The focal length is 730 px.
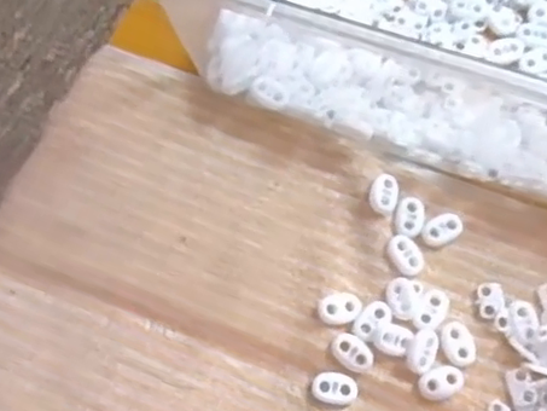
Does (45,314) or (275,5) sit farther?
(45,314)

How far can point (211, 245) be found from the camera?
15.46 inches

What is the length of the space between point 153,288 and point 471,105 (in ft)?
0.67

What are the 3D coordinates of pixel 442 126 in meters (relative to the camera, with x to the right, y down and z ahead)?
(0.093, -0.044, 0.404)

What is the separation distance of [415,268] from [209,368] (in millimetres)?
119

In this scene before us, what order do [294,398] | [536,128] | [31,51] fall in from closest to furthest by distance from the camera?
[294,398], [536,128], [31,51]

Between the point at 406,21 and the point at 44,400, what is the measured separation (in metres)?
0.29

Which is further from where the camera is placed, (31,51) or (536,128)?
(31,51)

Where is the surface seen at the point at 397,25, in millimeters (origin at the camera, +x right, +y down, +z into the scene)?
(73, -106, 433)

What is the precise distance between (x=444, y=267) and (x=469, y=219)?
0.03 meters

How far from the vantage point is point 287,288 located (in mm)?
384

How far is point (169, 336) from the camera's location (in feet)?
1.24

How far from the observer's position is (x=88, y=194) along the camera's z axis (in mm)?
397

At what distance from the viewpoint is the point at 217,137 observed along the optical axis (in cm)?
41.6

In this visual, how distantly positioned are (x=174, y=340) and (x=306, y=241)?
0.09 meters

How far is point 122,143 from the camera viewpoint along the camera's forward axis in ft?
1.34

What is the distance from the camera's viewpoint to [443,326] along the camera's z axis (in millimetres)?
373

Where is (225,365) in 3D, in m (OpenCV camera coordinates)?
(-0.025, 0.082, 0.374)

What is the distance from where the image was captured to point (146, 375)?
1.212 ft

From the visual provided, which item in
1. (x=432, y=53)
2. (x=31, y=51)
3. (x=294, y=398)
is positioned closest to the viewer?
(x=432, y=53)

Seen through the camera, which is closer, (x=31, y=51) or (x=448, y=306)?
(x=448, y=306)

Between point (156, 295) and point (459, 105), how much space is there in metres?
0.20

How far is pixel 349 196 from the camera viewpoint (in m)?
0.40
